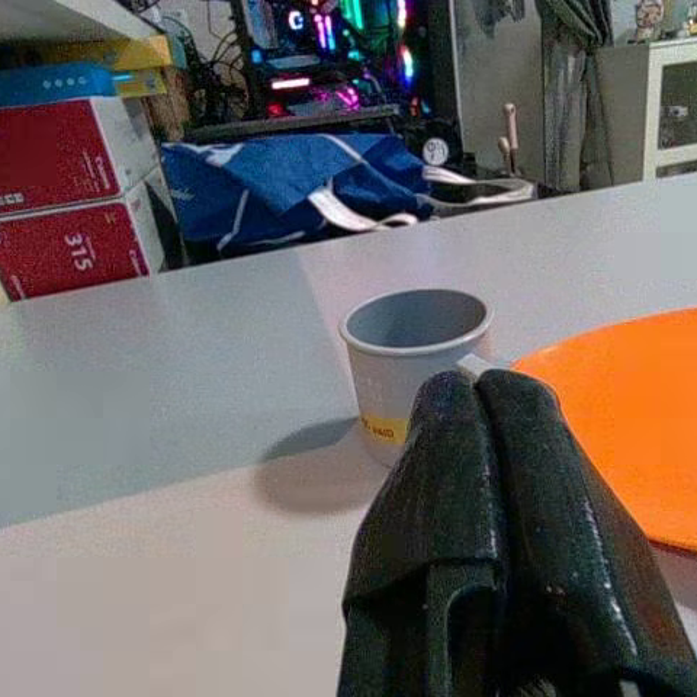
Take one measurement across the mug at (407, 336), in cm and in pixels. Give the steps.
Physical span ≈ 8.1 cm
Endpoints: (357, 399), (446, 289)
Span in the image = sqrt((446 - 357)^2 + (399 - 289)^2) = 141 px
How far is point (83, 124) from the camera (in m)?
0.617
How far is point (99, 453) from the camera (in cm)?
36.4
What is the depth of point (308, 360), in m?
0.444
